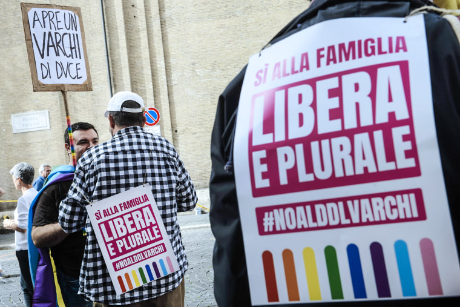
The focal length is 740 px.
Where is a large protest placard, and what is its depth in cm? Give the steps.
Pixel: (132, 238)
Edges: (117, 194), (146, 283)
Size in the image = √((146 - 117)² + (283 - 194)²) = 94 px
Physical size ≈ 43.7 cm
Distance = focal length · physical size / size in the image = 740 · 43.7 / 94 = 344.0 cm
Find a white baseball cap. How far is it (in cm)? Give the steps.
Pixel: (122, 99)
Edges: (108, 104), (143, 101)
Size in the image = √((143 - 108)² + (104 - 101)²) = 35 px
Physical size ≈ 17.1 cm
Distance = focal length · physical size / size in the image = 740 · 17.1 / 35 = 361.5 cm
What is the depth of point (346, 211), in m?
2.212
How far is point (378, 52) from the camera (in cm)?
223.5
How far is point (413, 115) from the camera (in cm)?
215.4
